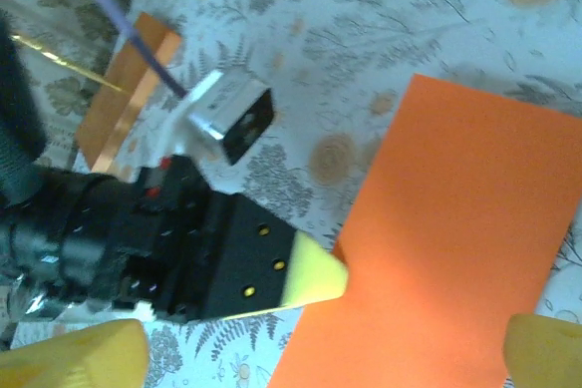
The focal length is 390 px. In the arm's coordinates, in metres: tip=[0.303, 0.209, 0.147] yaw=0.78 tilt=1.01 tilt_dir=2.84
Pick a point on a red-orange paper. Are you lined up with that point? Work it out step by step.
Red-orange paper: pixel (465, 205)
Spot straight below the gripper: (478, 341)
Error right in the picture ~ 0.007 m, ignoring height (the point only appears left of the landing spot because of the viewpoint)
Error up in the picture ~ 0.064 m
Picture right, in the arm's axes = (cos(yaw), sin(yaw)) = (cos(0.78), sin(0.78)) = (0.711, 0.703)
Picture up, in the arm's axes = (-sin(yaw), cos(yaw)) = (-0.703, 0.711)
Move = error right * picture right + error up * picture up = 0.007 * (0.711, 0.703) + 0.064 * (-0.703, 0.711) = (-0.040, 0.050) m
New position = tip + move = (0.303, 0.209) + (-0.040, 0.050) = (0.263, 0.259) m
Length of the move = sqrt((-0.040)**2 + 0.050**2) = 0.064 m
Lined up (within 0.02 m)? 0.064 >= 0.02, so no
